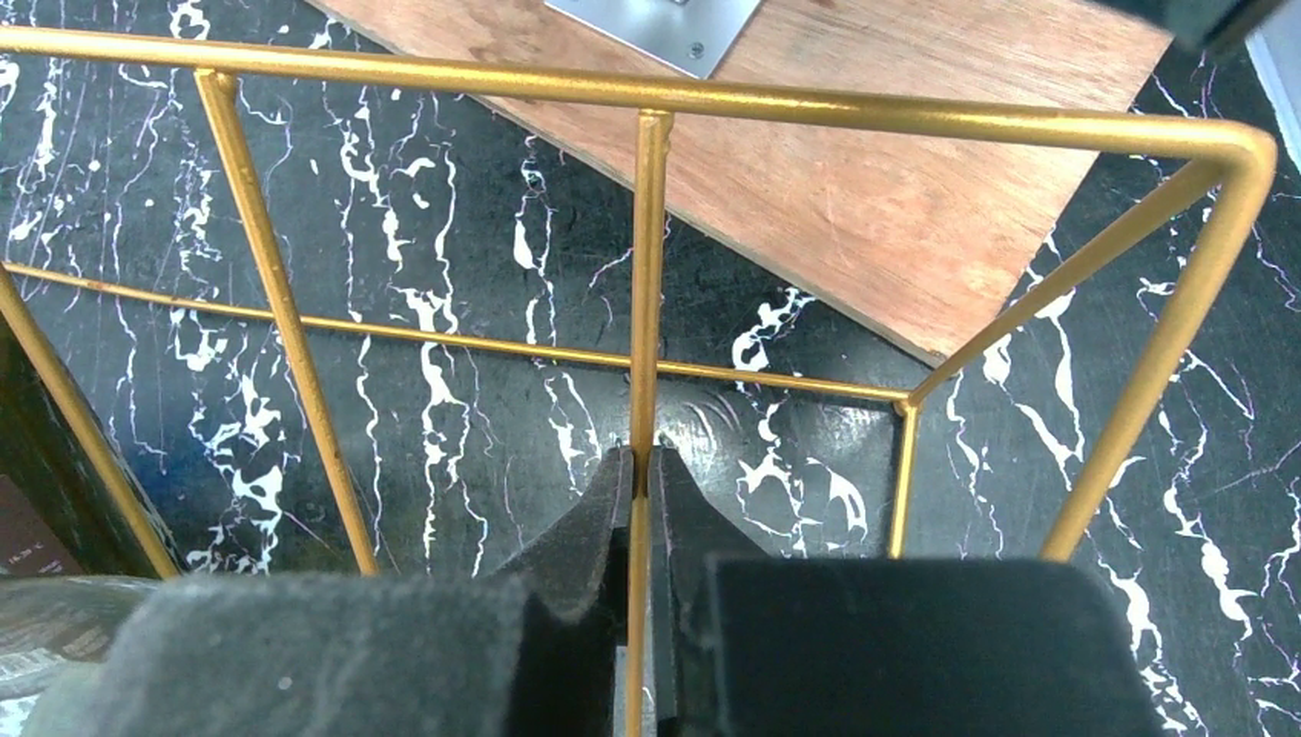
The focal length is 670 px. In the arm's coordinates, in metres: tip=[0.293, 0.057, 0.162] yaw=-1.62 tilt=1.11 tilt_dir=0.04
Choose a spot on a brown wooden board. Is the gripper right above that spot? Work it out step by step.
Brown wooden board: at (859, 200)
Where the gripper would land: (693, 491)
Offset right in the image ~ 0.080 m
Offset up in the image ~ 0.126 m
Image right, in the arm's axes = (cos(yaw), sin(yaw)) = (cos(-1.62), sin(-1.62)) = (-0.049, -0.999)
Image up, in the arm's axes = (-sin(yaw), cos(yaw)) = (0.999, -0.049)
Move = offset right * image right + offset up * image up = 0.080 * (-0.049, -0.999) + 0.126 * (0.999, -0.049) = (0.122, -0.086) m
Goal = tip + move = (0.293, 0.057) + (0.122, -0.086) = (0.415, -0.029) m
Length of the move = sqrt(0.122**2 + (-0.086)**2) = 0.149 m
Lined up (within 0.02 m)? 0.149 >= 0.02, so no
